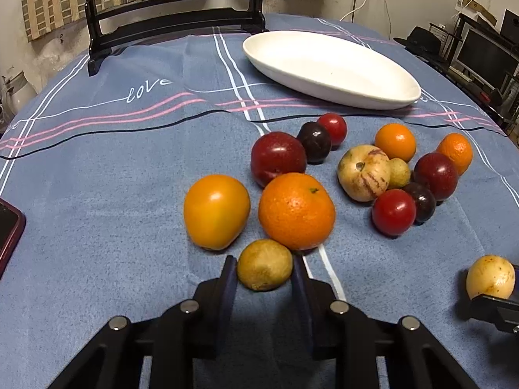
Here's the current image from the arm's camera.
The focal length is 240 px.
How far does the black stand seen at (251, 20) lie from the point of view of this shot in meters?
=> Around 0.401 m.
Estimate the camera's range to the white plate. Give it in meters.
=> It's roughly 0.311 m from the lens.
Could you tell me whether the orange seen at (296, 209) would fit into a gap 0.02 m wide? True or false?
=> False
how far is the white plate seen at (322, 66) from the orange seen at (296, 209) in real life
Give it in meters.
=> Approximately 0.290 m.
